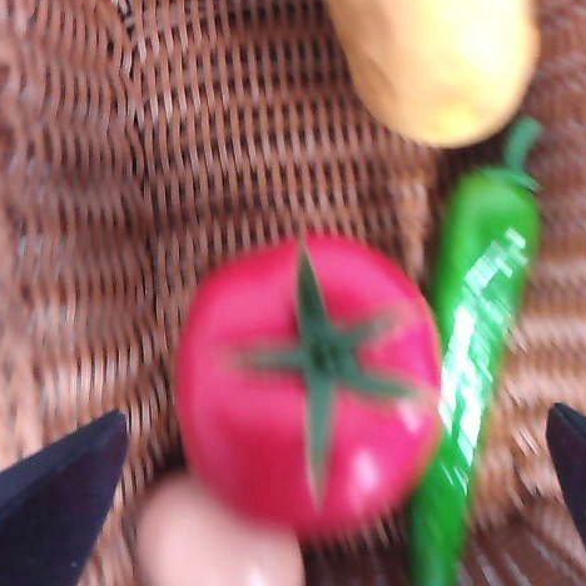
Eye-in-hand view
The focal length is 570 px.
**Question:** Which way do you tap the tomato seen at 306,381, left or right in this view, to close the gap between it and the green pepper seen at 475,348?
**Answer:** right

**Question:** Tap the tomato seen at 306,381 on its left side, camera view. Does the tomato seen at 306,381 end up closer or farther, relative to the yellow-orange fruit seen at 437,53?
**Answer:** closer

